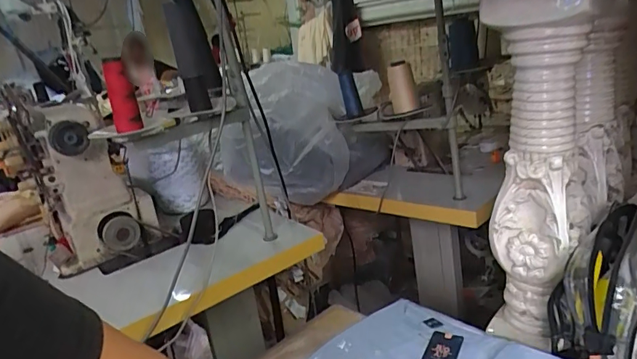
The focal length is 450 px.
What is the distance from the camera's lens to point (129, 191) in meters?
0.948

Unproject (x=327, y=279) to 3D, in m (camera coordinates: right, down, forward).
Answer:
(0.030, 0.340, 1.518)

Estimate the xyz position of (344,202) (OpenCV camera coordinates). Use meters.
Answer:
(0.063, 0.055, 1.099)

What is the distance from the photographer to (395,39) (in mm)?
1946

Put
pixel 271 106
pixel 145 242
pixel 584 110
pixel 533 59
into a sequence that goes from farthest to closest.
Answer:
pixel 271 106 > pixel 145 242 > pixel 584 110 > pixel 533 59

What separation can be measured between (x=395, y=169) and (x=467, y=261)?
693 mm

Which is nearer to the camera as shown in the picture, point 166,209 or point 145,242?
point 145,242

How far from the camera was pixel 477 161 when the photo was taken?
1.165 meters

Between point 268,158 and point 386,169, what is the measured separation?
0.362m

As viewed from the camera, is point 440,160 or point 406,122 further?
point 440,160

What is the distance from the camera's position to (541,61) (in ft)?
1.816

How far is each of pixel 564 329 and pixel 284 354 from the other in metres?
0.423

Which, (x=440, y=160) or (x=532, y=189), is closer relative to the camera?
(x=532, y=189)

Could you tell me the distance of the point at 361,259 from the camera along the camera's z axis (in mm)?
1540

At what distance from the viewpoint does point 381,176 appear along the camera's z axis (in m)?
1.208

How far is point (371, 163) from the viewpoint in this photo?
47.32 inches

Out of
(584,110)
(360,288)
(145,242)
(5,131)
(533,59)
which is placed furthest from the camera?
(360,288)

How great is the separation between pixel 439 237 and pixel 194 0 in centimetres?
73.3

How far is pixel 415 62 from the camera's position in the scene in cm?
206.8

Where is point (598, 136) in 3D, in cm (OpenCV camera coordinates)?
(43.4, -6.6, 69.3)

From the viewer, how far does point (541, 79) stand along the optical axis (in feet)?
1.841

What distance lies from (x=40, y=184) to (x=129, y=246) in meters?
0.204

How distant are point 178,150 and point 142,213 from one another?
0.172 metres
